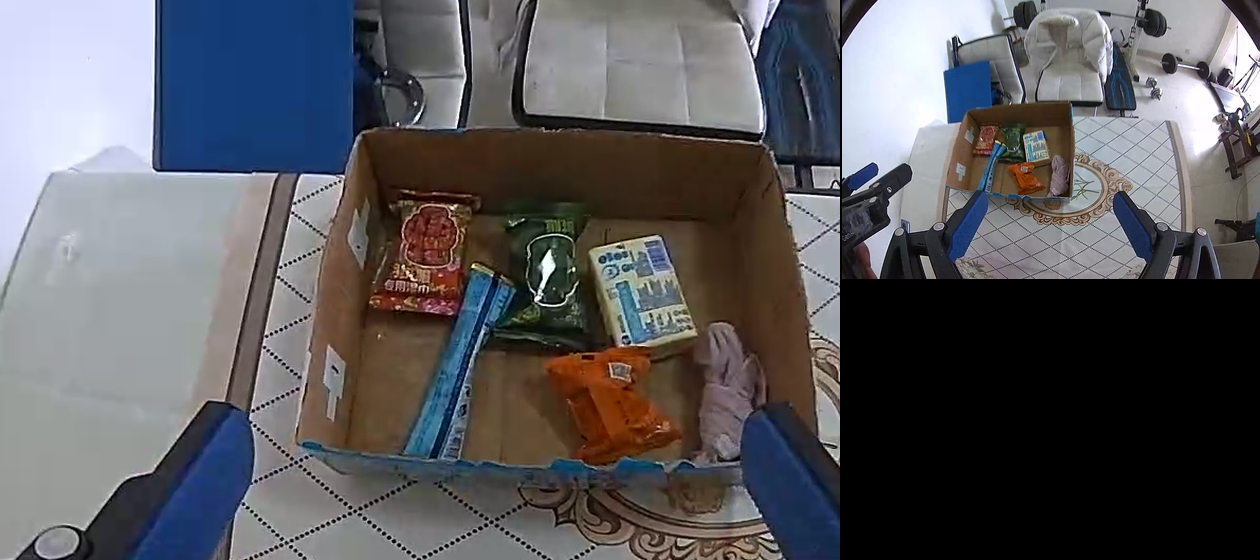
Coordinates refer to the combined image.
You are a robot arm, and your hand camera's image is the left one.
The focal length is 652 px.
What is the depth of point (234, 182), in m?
0.608
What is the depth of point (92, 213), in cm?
59.5
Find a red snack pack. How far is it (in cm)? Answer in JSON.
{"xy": [422, 254], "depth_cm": 52.1}
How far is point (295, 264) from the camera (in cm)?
56.0
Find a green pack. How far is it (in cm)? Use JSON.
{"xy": [548, 274], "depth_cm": 49.8}
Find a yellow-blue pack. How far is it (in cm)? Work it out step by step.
Pixel: (643, 292)
Edge pixels: (599, 306), (679, 283)
Apparent span = √((679 - 599)² + (306 - 283)²) = 83 px
True span ≈ 6.4 cm
Depth = focal length × true span / apparent span = 652 × 6.4 / 83 = 50.3 cm
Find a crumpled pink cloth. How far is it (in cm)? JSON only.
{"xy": [729, 392], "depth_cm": 43.7}
